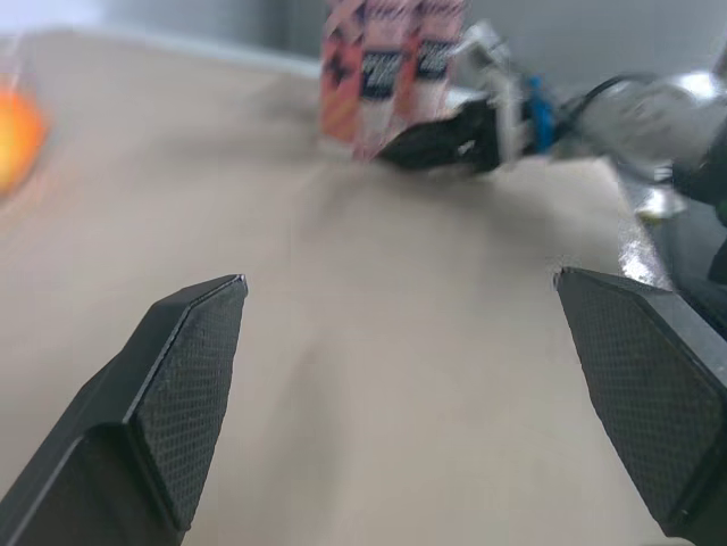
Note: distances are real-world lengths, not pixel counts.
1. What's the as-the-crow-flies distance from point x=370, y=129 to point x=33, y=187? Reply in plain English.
Measured point to point, point x=370, y=129 and point x=33, y=187 are 24.0 centimetres apart.
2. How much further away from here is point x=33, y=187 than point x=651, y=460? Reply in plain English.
Along the depth axis, point x=33, y=187 lies beyond point x=651, y=460 by 20.6 centimetres.
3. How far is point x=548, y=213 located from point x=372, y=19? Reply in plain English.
The vector from point x=548, y=213 to point x=372, y=19 has a length of 19.5 centimetres.
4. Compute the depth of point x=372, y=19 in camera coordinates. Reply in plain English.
Relative to the camera, point x=372, y=19 sits at a depth of 32.3 centimetres.
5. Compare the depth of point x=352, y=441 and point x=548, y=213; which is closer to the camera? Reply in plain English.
Between point x=352, y=441 and point x=548, y=213, the lens is nearest to point x=352, y=441.
